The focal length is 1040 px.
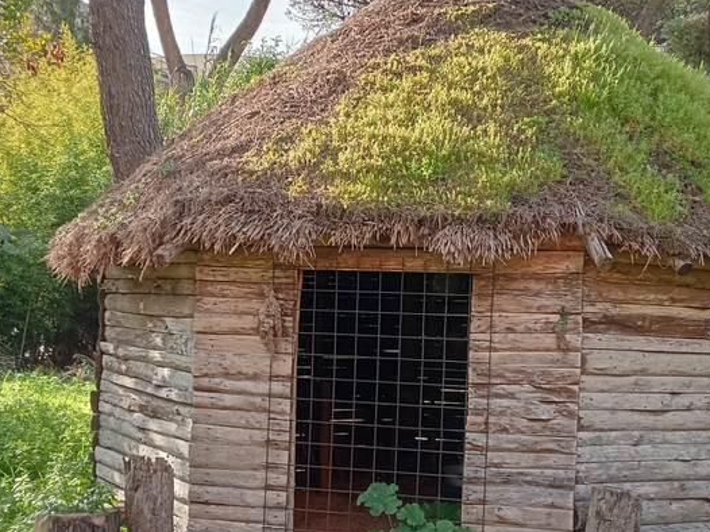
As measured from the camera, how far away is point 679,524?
6.27 meters

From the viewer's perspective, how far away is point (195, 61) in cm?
2349

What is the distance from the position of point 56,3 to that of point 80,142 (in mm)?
10368

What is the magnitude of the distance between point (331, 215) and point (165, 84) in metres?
15.2

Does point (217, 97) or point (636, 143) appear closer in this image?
point (636, 143)

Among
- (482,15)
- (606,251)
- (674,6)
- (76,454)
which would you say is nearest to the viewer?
(606,251)

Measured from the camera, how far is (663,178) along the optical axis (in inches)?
249

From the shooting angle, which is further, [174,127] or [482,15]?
[174,127]

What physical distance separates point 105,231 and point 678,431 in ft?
12.6

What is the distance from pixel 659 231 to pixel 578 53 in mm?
1754

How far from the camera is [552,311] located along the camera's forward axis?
592 centimetres

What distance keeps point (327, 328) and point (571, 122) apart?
377 centimetres

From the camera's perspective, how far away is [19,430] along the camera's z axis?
9771 millimetres

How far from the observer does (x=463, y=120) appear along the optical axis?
6.59 meters

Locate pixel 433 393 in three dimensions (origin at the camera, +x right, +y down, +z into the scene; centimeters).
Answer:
(73, 118, 953)

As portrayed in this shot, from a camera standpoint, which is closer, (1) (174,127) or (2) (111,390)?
(2) (111,390)

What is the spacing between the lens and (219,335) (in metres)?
6.25

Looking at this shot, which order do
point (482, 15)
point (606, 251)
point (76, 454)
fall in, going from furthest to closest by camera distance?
1. point (76, 454)
2. point (482, 15)
3. point (606, 251)

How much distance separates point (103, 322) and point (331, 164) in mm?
2675

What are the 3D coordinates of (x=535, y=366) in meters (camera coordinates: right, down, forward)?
(1.03, 0.58, 5.91)

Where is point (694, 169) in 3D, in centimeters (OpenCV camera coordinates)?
(214, -60, 660)

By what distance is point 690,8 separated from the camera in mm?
20144

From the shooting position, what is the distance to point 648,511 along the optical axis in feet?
20.2
